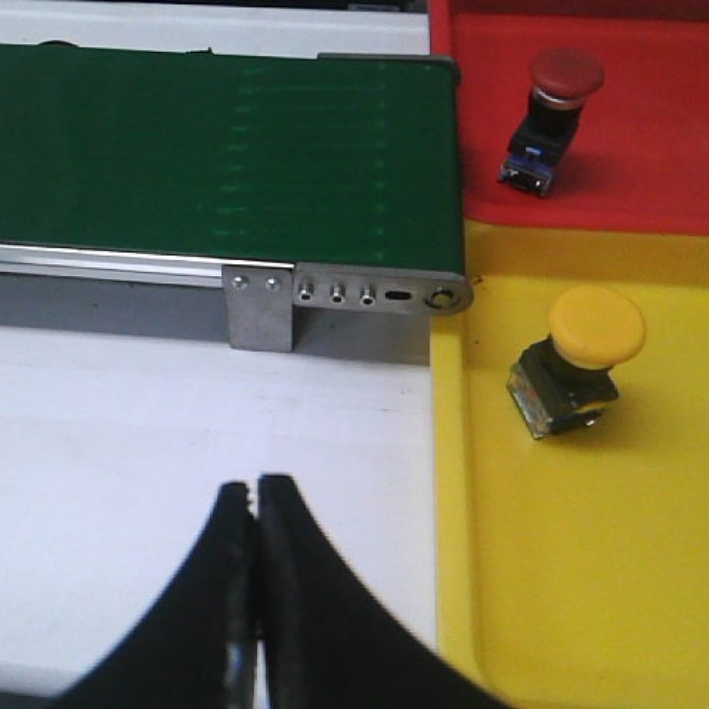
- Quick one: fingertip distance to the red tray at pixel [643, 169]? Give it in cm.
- around 42.9 cm
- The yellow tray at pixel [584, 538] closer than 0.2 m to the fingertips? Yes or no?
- no
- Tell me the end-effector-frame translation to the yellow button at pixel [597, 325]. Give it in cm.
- 13.6 cm to the right, 2.9 cm down and 18.2 cm forward
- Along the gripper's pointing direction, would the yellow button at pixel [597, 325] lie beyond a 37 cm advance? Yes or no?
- no
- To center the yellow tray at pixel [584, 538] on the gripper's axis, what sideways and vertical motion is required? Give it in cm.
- 14.4 cm to the right and 12.6 cm down
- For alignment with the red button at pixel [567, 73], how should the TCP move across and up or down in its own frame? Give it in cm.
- 16.1 cm to the right and 6.6 cm up
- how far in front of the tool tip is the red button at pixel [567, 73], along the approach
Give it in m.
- around 0.310 m
